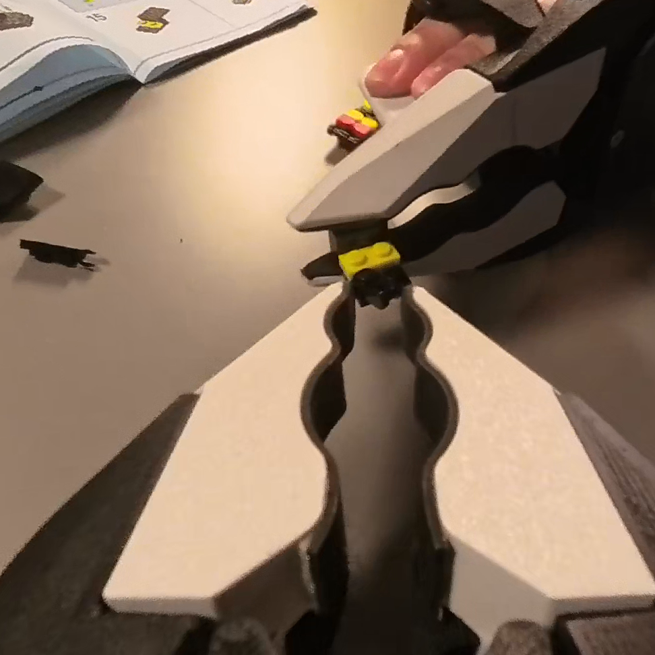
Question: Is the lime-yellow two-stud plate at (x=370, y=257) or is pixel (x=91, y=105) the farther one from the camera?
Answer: pixel (x=91, y=105)

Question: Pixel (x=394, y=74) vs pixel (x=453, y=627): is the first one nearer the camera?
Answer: no

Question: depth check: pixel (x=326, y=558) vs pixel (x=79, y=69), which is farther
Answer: pixel (x=79, y=69)

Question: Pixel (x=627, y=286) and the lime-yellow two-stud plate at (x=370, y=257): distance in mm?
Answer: 153

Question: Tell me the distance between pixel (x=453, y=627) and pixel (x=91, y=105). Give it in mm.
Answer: 249

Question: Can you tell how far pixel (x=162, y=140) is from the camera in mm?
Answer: 247

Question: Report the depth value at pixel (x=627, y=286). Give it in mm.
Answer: 240

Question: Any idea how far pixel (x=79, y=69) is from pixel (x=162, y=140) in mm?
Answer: 41

